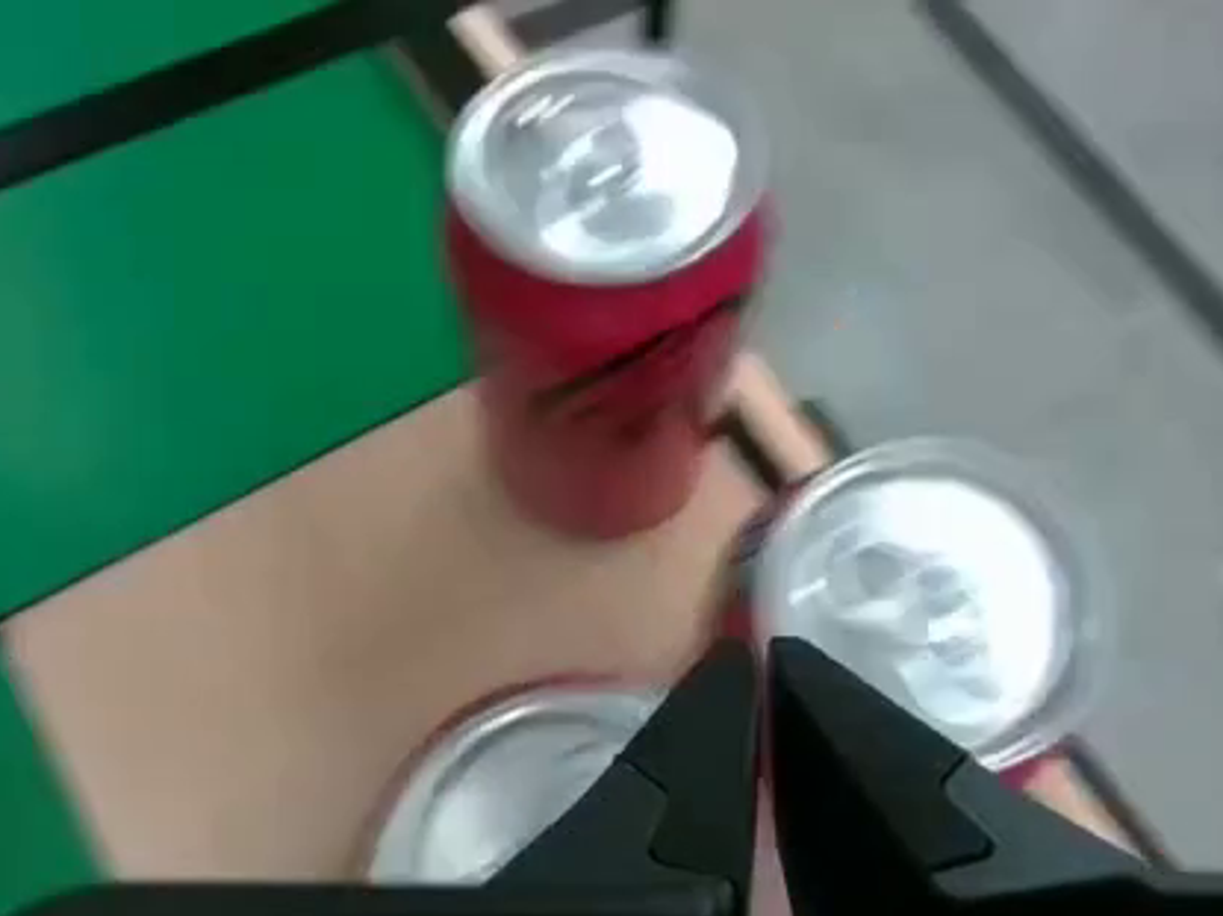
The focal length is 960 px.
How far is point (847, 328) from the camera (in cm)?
135.8
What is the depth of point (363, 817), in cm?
24.2
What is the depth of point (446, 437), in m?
0.283
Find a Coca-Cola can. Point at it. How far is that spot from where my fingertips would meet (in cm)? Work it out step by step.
Where the fingertips would meet: pixel (780, 687), depth ≈ 10.9 cm
Coca-Cola can: pixel (906, 561), depth ≈ 15.1 cm
Ahead = object depth - fingertip depth = 15.1 - 10.9 = 4.2 cm
Right of the fingertips ≈ 2.4 cm
Down from the fingertips ≈ -1.3 cm
Straight-line distance = sqrt(ahead^2 + right^2 + down^2) = sqrt(4.2^2 + 2.4^2 + (-1.3)^2) = 5.0 cm
